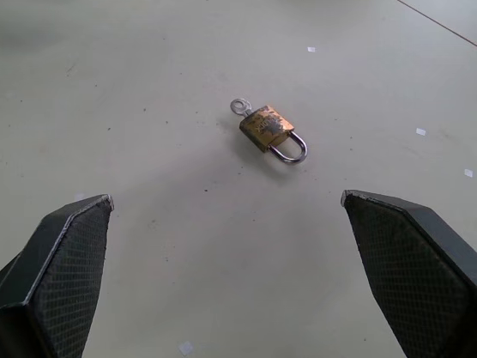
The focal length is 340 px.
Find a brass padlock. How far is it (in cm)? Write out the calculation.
Location: (264, 125)
Edges: (254, 144), (281, 116)
Span in the image = √((281 − 254)² + (144 − 116)²) = 39 px
True span ≈ 2.2 cm
Distance from the camera = focal length × true span ÷ span in the image = 340 × 2.2 ÷ 39 = 19.2 cm
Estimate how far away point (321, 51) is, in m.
0.226
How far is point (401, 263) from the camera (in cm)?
7.4
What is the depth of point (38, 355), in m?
0.062
